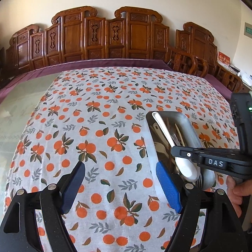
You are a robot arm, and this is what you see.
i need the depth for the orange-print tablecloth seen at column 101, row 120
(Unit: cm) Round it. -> 33 cm.
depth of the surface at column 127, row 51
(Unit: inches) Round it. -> 43 in.
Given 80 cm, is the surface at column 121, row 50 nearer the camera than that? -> No.
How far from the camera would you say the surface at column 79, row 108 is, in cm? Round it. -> 36 cm.
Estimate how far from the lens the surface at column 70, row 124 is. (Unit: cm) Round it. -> 31 cm.
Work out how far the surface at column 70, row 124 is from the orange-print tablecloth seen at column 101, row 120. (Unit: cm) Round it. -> 9 cm.
